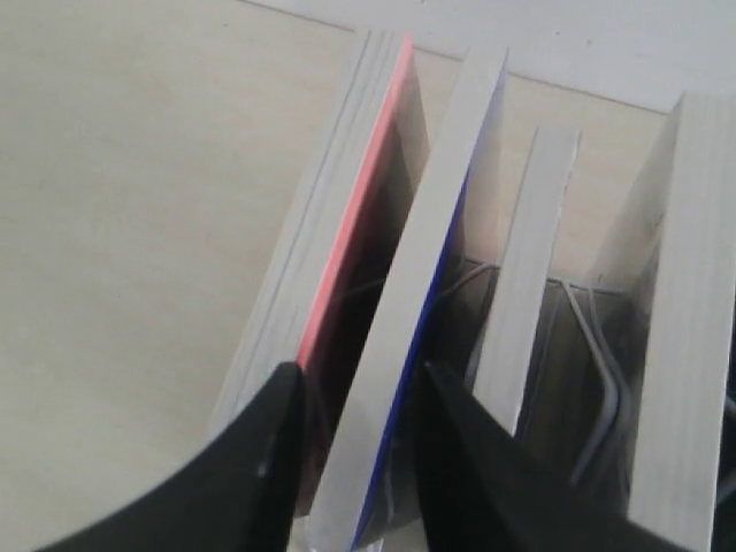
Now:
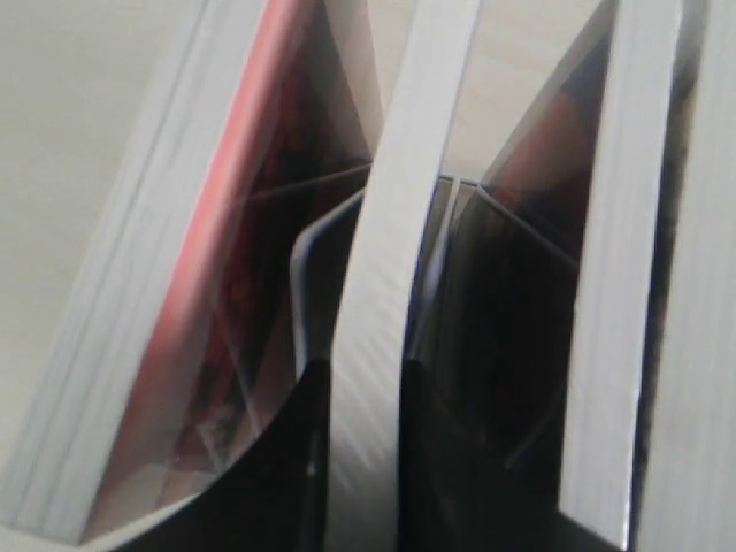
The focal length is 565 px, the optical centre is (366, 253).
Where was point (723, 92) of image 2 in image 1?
[684, 228]
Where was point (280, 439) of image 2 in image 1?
on the gripper
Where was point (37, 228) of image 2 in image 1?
[150, 307]
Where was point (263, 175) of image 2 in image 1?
[354, 279]
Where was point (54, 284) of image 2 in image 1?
[162, 355]
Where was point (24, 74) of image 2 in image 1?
[146, 181]
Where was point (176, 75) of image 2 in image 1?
[302, 217]
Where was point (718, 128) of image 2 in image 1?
[680, 254]
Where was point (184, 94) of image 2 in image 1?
[307, 230]
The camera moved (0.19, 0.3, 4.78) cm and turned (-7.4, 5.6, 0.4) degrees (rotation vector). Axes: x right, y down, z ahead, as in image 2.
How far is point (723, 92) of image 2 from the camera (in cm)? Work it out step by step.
Same point in image 1: (684, 228)
Lens distortion: small
Corrected for the turn = (684, 228) rotated by (7.4, -5.6, -0.4) degrees = (618, 155)
Disparity in x = 618 - 723 = -105 px
Pixels from centre = 618 - 366 = 252 px
Depth = (focal length * move right - pixels from centre * move ahead) / disparity = (565 * 0.19 - 252 * 4.78) / (-105) = (107.35 - 1204.56) / (-105) = -1097.21 / (-105) = 10.4 cm
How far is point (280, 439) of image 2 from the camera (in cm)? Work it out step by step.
Same point in image 1: it moves with the camera, so can't triangulate
Depth by eye ≈ 8.5 cm
